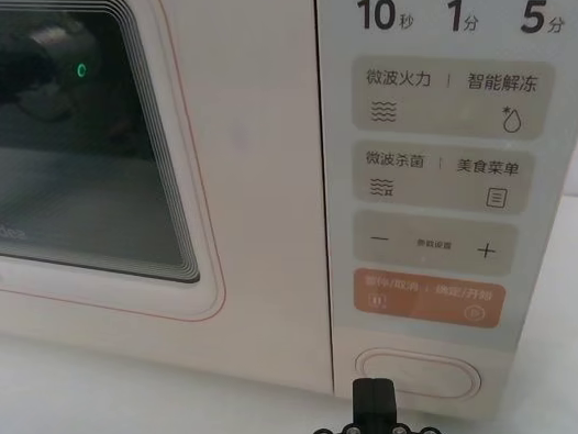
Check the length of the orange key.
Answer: 5.8 centimetres
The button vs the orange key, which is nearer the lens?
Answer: the orange key
